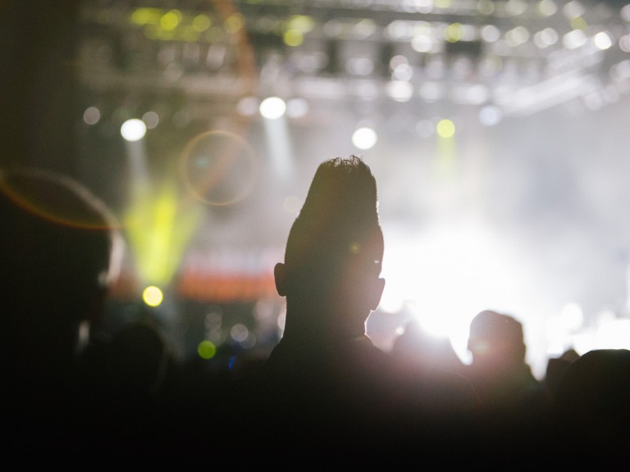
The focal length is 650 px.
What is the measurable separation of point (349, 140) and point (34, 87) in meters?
13.8

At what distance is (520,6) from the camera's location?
10424 mm

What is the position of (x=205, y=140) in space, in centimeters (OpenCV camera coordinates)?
(-278, -243, 1656)

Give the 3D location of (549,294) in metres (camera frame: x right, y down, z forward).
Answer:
(5.50, 1.38, 15.26)

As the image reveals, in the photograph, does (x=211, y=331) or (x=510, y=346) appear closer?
(x=510, y=346)

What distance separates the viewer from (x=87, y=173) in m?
16.6

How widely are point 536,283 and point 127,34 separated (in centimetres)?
1060

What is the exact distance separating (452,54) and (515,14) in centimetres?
117

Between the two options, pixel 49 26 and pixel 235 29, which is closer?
pixel 49 26

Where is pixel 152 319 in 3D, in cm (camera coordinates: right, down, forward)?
(-271, 139, 1090)

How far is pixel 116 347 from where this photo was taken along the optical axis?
1694 mm

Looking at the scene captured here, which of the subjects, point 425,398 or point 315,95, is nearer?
point 425,398

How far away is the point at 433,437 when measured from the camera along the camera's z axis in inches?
42.8

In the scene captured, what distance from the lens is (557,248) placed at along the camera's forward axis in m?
15.1

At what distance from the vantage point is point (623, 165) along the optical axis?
13.2 meters

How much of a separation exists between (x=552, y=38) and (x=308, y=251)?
11528 millimetres

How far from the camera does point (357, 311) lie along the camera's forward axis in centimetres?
131

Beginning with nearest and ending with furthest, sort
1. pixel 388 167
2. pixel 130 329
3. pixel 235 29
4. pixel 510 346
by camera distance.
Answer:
pixel 130 329 < pixel 510 346 < pixel 235 29 < pixel 388 167

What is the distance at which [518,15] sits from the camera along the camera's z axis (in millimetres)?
10658

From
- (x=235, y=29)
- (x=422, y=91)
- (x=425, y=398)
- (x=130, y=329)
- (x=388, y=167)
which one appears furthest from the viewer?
(x=388, y=167)

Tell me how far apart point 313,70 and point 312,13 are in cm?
245

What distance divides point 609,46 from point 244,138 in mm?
8952

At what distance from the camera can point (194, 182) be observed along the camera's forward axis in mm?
17044
